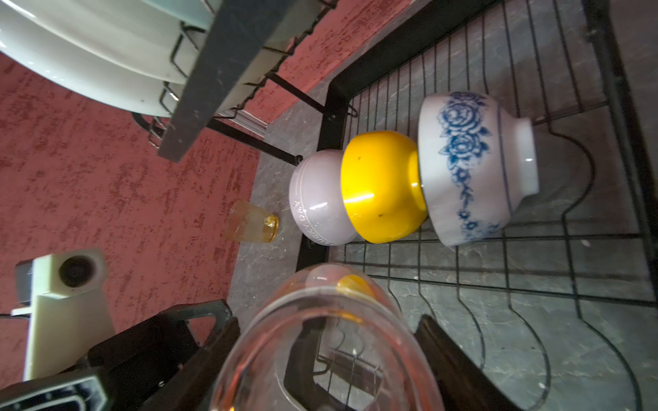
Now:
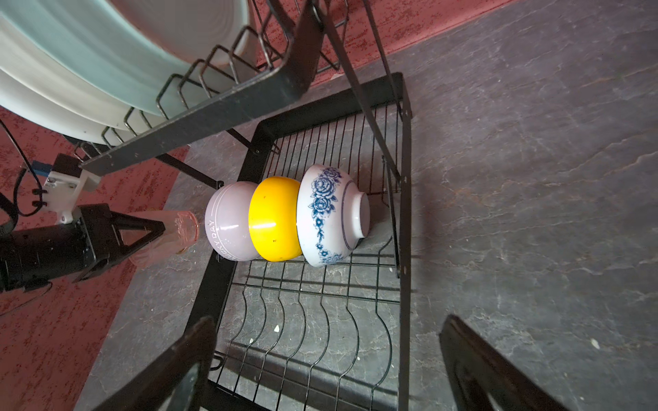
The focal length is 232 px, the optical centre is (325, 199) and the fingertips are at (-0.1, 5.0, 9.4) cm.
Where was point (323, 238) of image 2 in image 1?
[471, 201]
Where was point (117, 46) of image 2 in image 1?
out of view
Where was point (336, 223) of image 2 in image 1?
[493, 172]
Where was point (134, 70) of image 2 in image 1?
out of view
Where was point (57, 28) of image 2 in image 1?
out of view
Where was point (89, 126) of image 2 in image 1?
[143, 89]
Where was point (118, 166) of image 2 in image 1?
[187, 141]
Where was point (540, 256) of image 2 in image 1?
out of view
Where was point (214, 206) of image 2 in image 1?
[297, 183]
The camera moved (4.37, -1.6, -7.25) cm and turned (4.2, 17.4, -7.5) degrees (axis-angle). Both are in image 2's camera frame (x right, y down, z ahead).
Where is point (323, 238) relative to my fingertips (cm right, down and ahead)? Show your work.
Match in image 1: (471, 201)
Lens distortion: small
Corrected for the turn = (471, 201) rotated by (-4.2, -17.4, 7.5) degrees = (385, 229)
Shift in x = 385 − 323 = 62 px
Pixels from centre = 385 − 325 = 60 px
Depth = (focal length × move right − pixels from centre × move ahead) ÷ shift = (232 × 4.37 − 60 × (-7.25)) ÷ 62 = (1013.84 − (-435)) ÷ 62 = 1448.84 ÷ 62 = 23.4 cm
Right of the camera ≈ -0.1 cm
Down from the camera ≈ 3.7 cm
From the fingertips = (right, down, depth) − fingertips = (-0.1, 3.7, 23.4) − (-0.1, 5.0, 9.4) = (0.0, -1.3, 14.0) cm
If I closed now, would that point be between the fingertips? no
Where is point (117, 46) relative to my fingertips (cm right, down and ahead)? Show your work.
Match in image 1: out of view, so can't triangulate
Estimated depth ≈ 12.9 cm
Right of the camera ≈ -11.6 cm
Down from the camera ≈ -8.1 cm
From the fingertips = (right, down, depth) − fingertips = (-11.6, -8.1, 12.9) − (-0.1, 5.0, 9.4) = (-11.5, -13.1, 3.5) cm
If I closed now, would that point be between the fingertips? no
